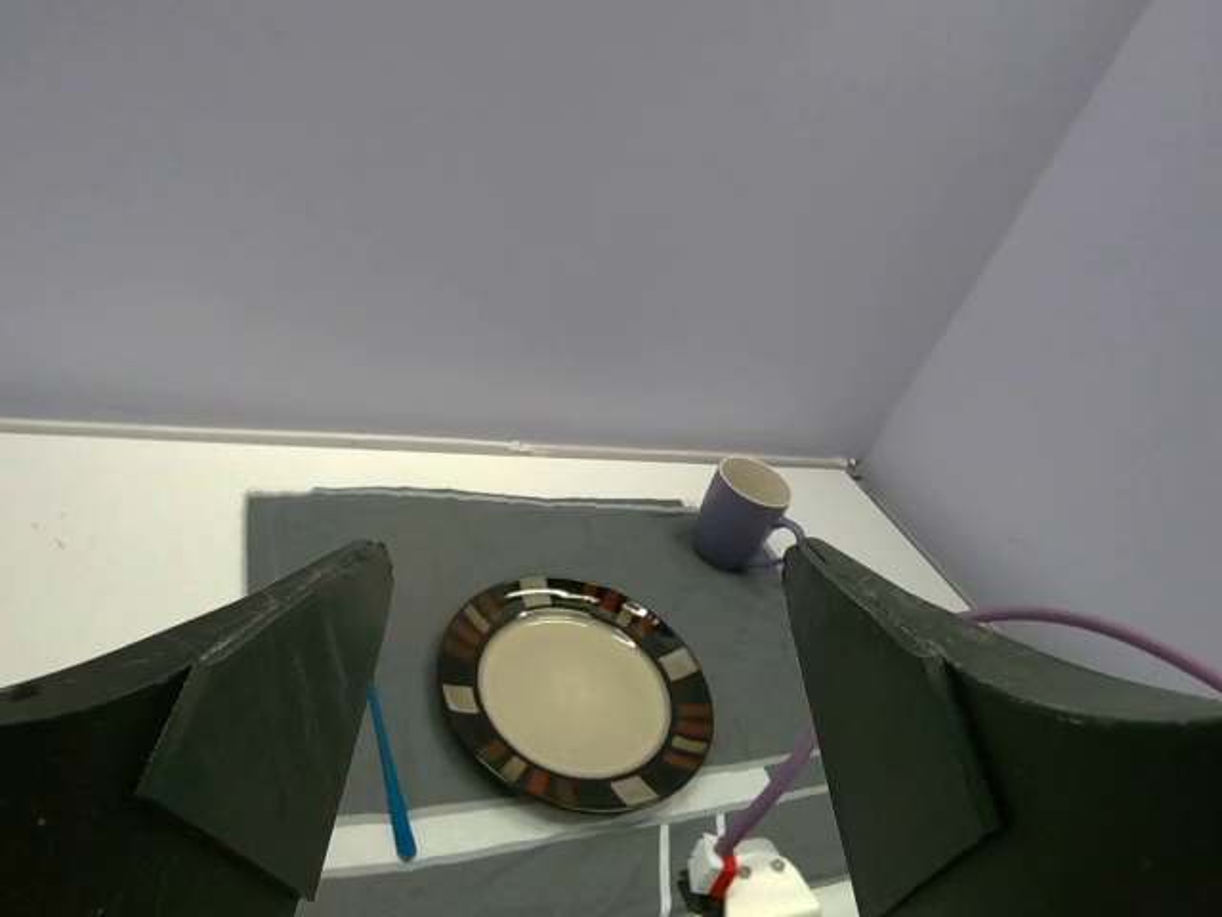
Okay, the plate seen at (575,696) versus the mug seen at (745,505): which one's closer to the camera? That's the plate.
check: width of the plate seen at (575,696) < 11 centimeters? No.
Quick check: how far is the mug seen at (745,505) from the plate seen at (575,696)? approx 267 millimeters
